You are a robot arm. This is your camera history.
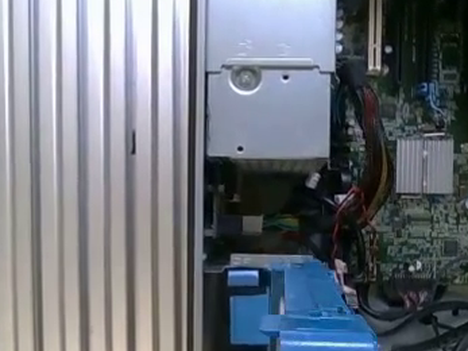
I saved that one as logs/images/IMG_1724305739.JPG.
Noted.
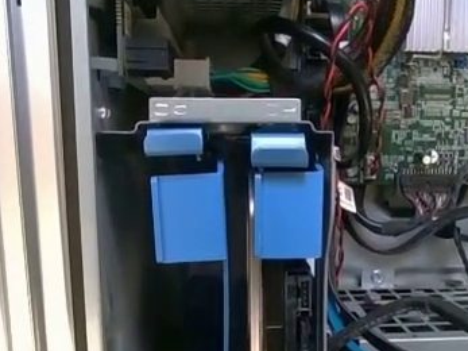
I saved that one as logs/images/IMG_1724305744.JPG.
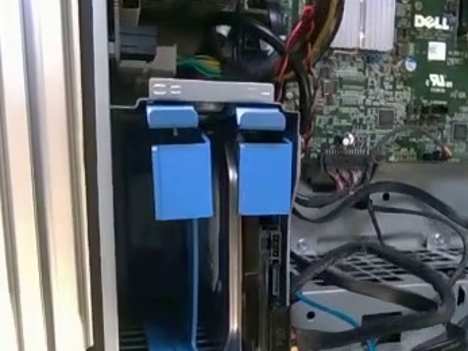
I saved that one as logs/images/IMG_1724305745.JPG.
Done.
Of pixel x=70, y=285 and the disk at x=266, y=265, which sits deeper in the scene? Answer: Measured from the camera, the farther of pixel x=70, y=285 and the disk at x=266, y=265 is pixel x=70, y=285.
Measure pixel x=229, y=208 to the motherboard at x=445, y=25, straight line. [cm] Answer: The real-world distance between pixel x=229, y=208 and the motherboard at x=445, y=25 is approximately 24 cm.
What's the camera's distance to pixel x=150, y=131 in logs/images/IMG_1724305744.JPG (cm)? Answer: The photo places pixel x=150, y=131 in logs/images/IMG_1724305744.JPG at a depth of 16 cm.
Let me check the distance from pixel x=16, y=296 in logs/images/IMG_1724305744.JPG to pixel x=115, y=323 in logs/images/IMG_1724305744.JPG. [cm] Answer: Measured point to point, pixel x=16, y=296 in logs/images/IMG_1724305744.JPG and pixel x=115, y=323 in logs/images/IMG_1724305744.JPG are 18 cm apart.
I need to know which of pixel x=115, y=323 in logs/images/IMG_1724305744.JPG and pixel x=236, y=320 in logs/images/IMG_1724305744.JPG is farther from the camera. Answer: Between pixel x=236, y=320 in logs/images/IMG_1724305744.JPG and pixel x=115, y=323 in logs/images/IMG_1724305744.JPG, the one that lies farther from the camera is pixel x=236, y=320 in logs/images/IMG_1724305744.JPG.
